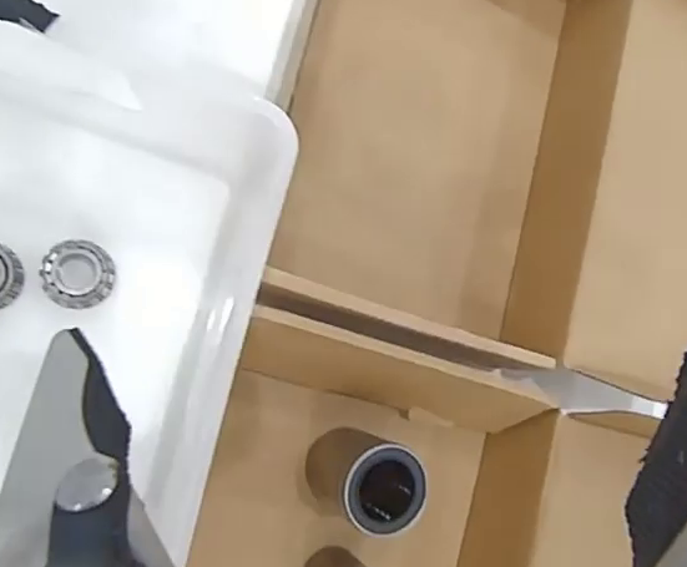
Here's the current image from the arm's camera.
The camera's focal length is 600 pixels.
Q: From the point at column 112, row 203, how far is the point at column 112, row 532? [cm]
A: 30.5 centimetres.
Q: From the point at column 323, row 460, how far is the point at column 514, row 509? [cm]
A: 13.1 centimetres.
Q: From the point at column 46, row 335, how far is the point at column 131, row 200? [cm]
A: 9.0 centimetres.
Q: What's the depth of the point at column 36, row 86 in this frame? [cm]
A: 35.3 centimetres.
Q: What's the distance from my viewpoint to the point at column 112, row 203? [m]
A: 0.359 metres.
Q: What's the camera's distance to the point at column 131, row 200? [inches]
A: 14.3 inches.
